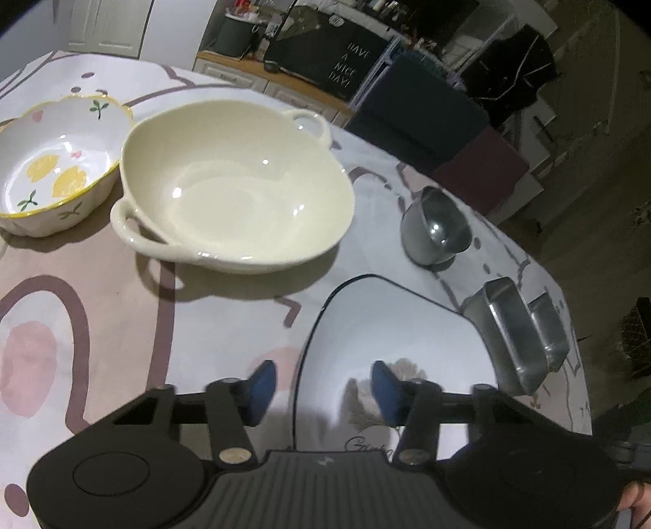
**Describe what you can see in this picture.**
Your black gripper is over a table with a patterned cloth that holds a cream two-handled bowl, a lemon-decorated dish, a white plate with a dark rim and several small metal containers, with a cluttered room behind.

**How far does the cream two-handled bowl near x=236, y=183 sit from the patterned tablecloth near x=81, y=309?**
172 mm.

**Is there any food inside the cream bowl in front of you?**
No, the cream bowl is empty.

